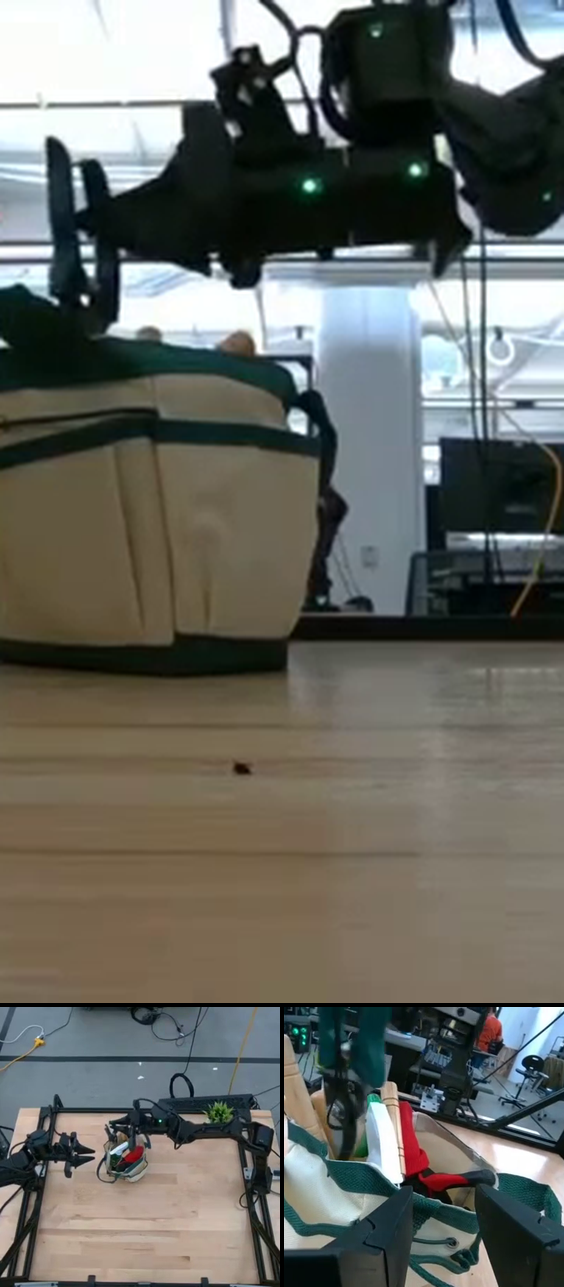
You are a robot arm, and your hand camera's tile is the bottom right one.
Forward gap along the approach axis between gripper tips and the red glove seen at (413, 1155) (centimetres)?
The red glove seen at (413, 1155): 13.5 centimetres.

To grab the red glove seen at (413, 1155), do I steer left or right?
Left, no doubt.

